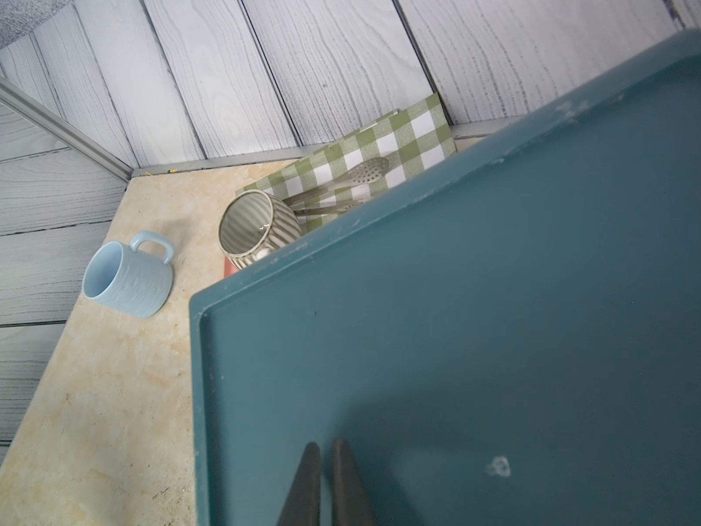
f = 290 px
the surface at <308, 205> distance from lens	43.1 cm
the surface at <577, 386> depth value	8.3 cm
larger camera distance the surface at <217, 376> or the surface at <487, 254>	the surface at <217, 376>
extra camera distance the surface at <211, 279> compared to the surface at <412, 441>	33.6 cm
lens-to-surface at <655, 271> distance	8.6 cm
